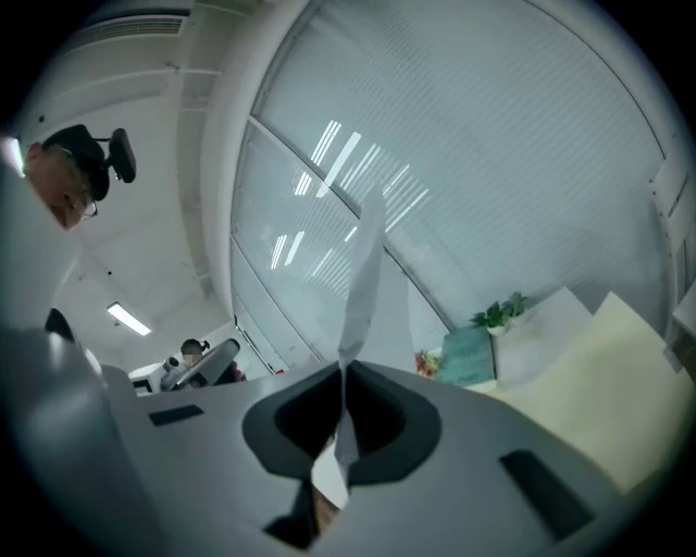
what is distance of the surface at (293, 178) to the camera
27.9 inches
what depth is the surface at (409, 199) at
19.0 inches
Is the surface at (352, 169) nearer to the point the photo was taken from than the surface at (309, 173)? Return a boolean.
True
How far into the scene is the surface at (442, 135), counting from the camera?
13.5 inches
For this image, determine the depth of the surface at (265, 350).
94.4 inches
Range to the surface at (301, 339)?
52.0 inches
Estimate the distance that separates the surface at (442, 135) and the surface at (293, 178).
25.7 inches
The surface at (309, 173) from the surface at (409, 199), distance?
17.8 inches
